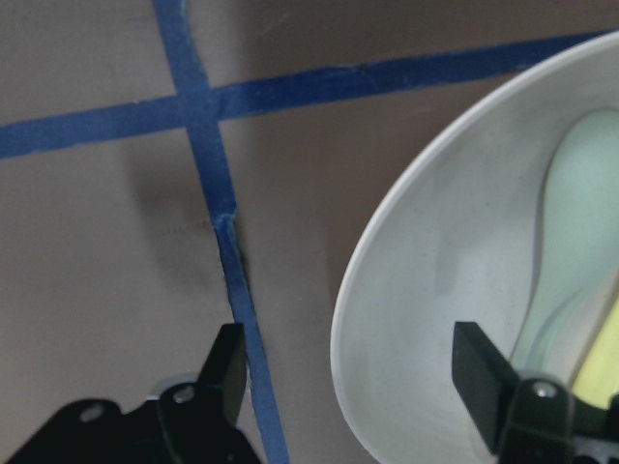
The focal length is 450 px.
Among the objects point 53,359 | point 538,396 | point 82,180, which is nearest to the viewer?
point 538,396

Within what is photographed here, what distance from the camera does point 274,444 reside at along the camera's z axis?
20.9 cm

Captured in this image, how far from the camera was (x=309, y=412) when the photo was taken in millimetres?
203

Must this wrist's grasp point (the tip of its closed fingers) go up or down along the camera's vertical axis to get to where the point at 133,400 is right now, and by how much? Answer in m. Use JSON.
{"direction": "down", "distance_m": 0.032}

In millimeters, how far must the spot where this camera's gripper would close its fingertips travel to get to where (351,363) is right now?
23

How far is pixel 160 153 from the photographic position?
143 mm

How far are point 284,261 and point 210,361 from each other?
0.052 meters

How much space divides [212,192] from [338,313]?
0.063 meters

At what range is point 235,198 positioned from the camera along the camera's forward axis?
0.502 feet

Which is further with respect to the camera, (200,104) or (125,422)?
(200,104)

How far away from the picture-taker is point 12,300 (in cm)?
16.0

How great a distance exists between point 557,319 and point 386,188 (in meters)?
0.096

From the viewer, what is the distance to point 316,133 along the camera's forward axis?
147mm

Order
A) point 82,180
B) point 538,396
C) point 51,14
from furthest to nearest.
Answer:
point 82,180 → point 51,14 → point 538,396

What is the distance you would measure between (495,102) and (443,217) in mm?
43

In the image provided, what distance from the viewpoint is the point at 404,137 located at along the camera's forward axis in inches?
5.93

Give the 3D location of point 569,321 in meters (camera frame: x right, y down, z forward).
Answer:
(0.105, 0.038, 0.189)

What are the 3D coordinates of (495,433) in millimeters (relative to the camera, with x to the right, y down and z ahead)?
(44, 50, 110)

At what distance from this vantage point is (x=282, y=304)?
0.174m

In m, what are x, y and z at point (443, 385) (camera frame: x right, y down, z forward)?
(0.057, 0.070, 0.204)

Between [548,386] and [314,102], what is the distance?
10.1cm

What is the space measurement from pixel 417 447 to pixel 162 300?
0.416ft

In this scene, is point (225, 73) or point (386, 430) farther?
point (386, 430)

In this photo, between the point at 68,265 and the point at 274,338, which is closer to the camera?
the point at 68,265

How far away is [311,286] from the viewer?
0.566 feet

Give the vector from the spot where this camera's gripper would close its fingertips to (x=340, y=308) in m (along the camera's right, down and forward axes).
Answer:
(-0.003, -0.010, 0.008)

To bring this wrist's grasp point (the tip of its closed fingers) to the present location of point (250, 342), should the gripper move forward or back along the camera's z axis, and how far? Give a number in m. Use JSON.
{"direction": "forward", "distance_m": 0.021}
